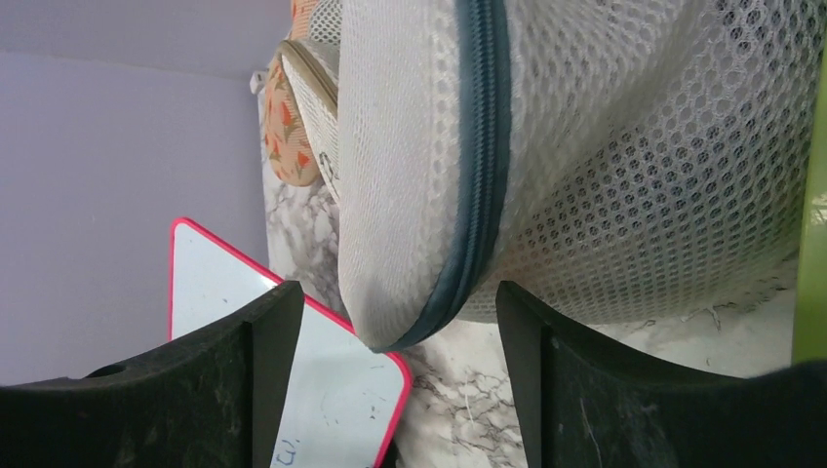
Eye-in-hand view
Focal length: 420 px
1. What lateral direction should the gripper take to retreat from the whiteboard seen at (x=348, y=387)?
right
2. Horizontally in the frame, is the laundry bag seen at (x=575, y=134) to the right or left of the hand?
right
3. To drag the whiteboard seen at (x=348, y=387) across to the laundry bag seen at (x=575, y=134), does it go up or down in the image?
up
4. Does a forward translation of 9.4 cm leave the gripper's fingertips short of the point level with the whiteboard seen at (x=348, y=387)? (yes/no)
no
5. depth check: moving the laundry bag seen at (x=575, y=134) to the whiteboard seen at (x=348, y=387), does it go closer to the camera or farther from it?
farther
